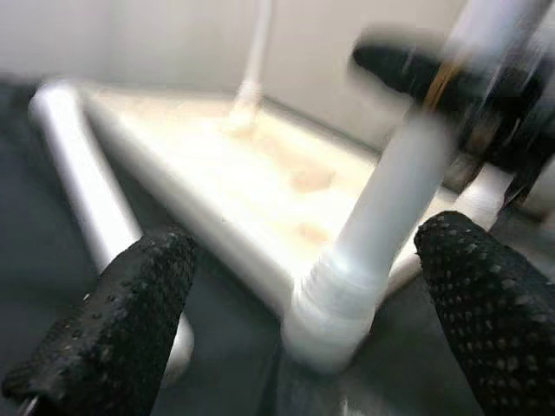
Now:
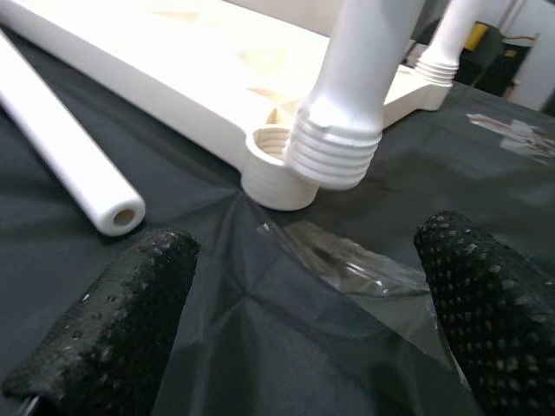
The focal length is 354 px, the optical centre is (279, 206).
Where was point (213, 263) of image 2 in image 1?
out of view
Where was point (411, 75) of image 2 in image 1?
hidden
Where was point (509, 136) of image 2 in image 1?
hidden
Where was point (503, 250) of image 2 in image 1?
on the gripper
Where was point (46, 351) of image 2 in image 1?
on the gripper
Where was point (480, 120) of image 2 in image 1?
hidden
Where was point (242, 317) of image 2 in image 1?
out of view
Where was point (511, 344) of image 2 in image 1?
on the gripper
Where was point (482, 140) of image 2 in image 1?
hidden
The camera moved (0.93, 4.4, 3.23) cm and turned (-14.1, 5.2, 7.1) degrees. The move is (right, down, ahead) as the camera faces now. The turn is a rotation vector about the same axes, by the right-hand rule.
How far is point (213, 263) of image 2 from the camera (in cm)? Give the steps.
Match in image 1: out of view, so can't triangulate
Depth ≈ 18.3 cm
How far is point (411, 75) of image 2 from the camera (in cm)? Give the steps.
Match in image 1: hidden, so can't triangulate
Depth ≈ 46.3 cm
